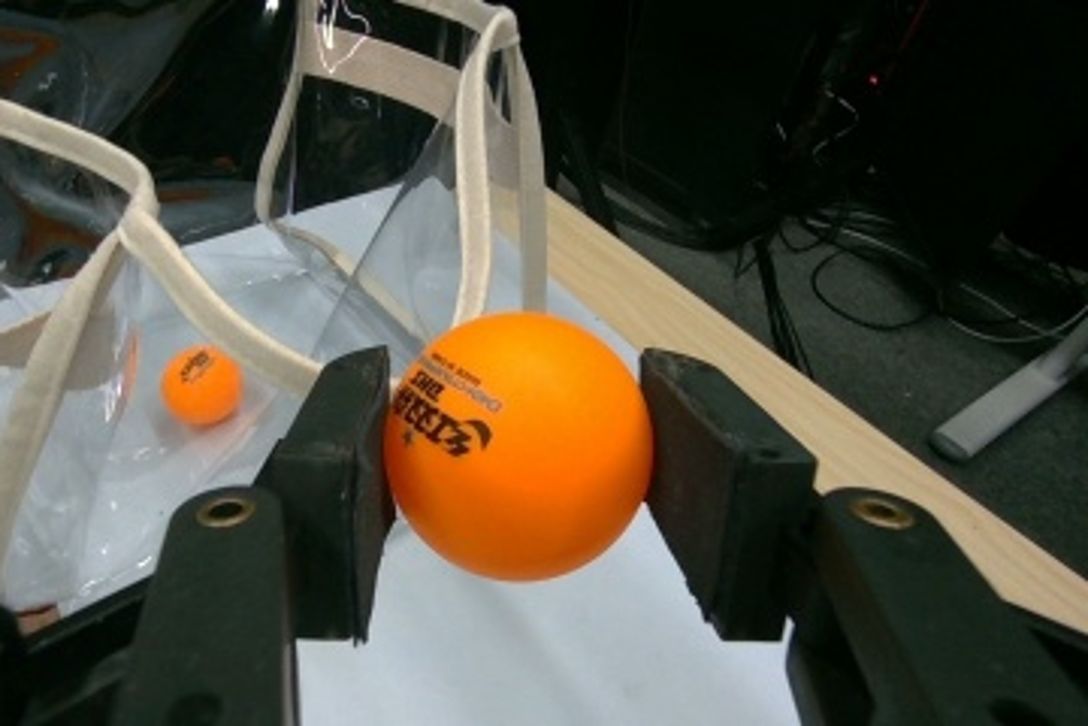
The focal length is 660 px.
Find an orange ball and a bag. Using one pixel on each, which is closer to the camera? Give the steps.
Orange ball: at (518, 443), depth ≈ 8.5 cm
Bag: at (200, 294), depth ≈ 14.4 cm
Depths: 8.5 < 14.4
Closer to the camera: orange ball
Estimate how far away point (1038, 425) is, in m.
1.228
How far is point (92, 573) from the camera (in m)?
0.285
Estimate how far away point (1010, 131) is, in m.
1.202
